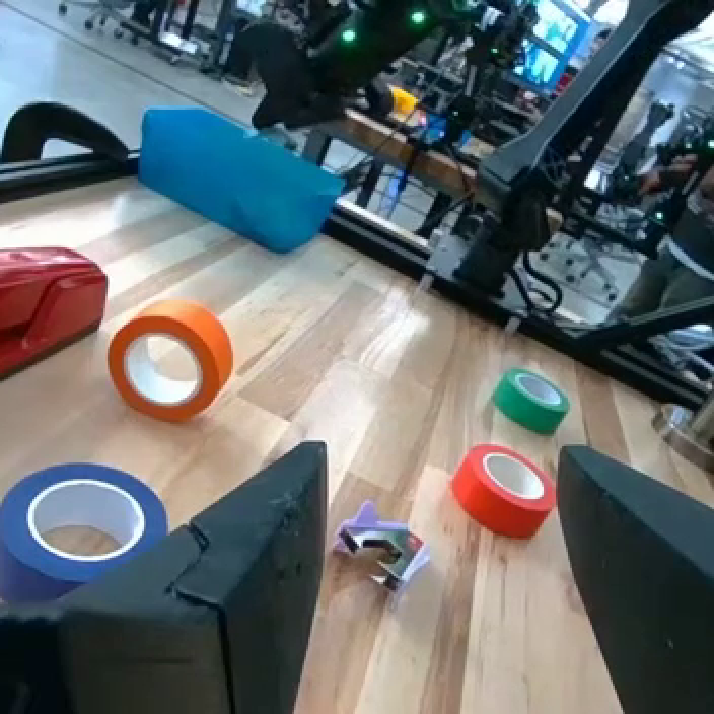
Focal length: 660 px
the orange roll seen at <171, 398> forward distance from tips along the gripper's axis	9.4 inches.
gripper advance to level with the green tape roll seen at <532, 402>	16.0 inches.
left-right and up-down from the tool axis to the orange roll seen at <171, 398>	5.1 inches left; 3.2 inches down.
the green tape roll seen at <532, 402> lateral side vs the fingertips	Right.
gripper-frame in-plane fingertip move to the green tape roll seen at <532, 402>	4.3 inches right; 6.1 inches down.
